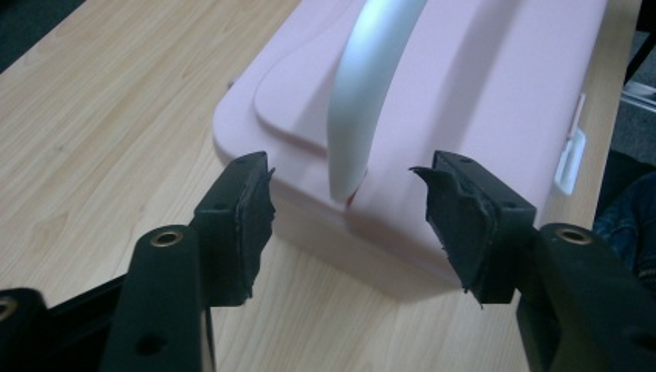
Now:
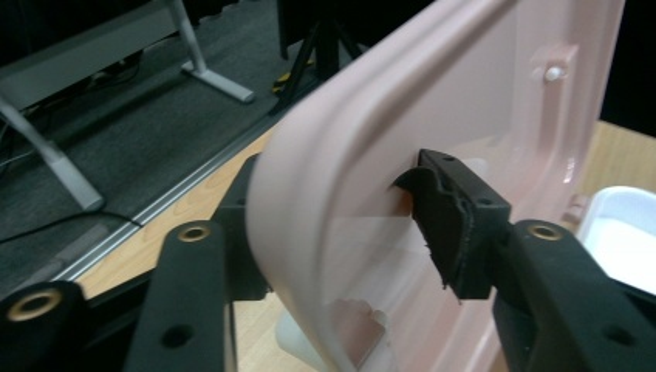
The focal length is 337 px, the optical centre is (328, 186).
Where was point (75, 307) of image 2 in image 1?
on the gripper
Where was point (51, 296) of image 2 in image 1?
on the gripper
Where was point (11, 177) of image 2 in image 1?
out of view
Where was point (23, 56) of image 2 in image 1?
out of view
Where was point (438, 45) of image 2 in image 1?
out of view
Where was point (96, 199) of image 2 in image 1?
out of view
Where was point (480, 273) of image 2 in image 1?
on the gripper
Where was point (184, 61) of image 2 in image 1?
out of view
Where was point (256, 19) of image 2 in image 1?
out of view
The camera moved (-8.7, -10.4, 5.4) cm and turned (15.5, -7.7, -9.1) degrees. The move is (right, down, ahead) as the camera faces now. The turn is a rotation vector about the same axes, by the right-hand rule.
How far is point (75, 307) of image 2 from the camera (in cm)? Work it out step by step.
In image 1: it moves with the camera, so can't triangulate
Depth by eye ≈ 5.8 cm
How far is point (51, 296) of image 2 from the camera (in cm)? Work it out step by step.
In image 1: it moves with the camera, so can't triangulate
Depth by eye ≈ 5.9 cm
